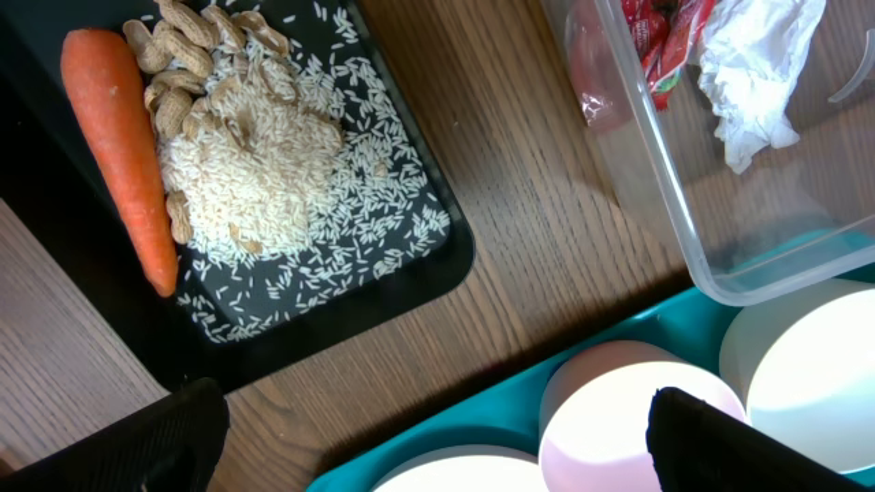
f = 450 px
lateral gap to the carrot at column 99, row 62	152 millimetres left
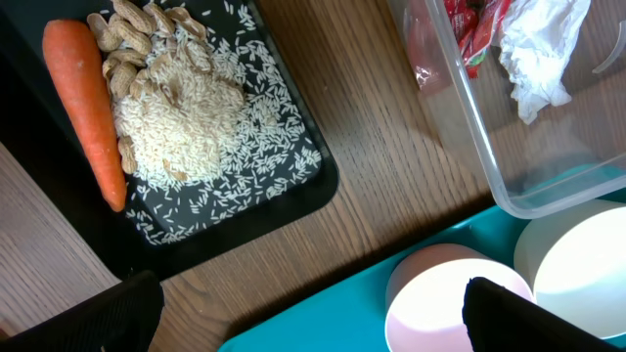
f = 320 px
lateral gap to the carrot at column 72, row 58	152 millimetres left
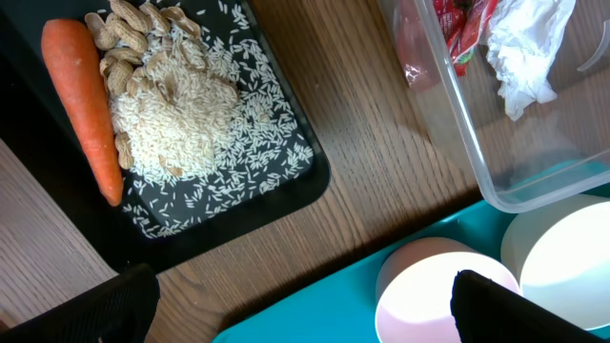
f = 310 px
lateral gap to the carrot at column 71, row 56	152 millimetres left
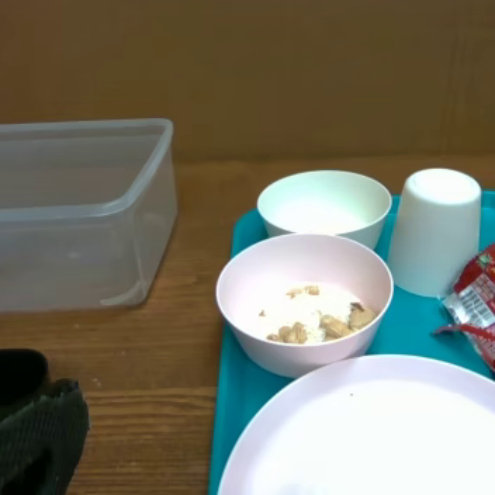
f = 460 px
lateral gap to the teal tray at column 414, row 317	82 millimetres right
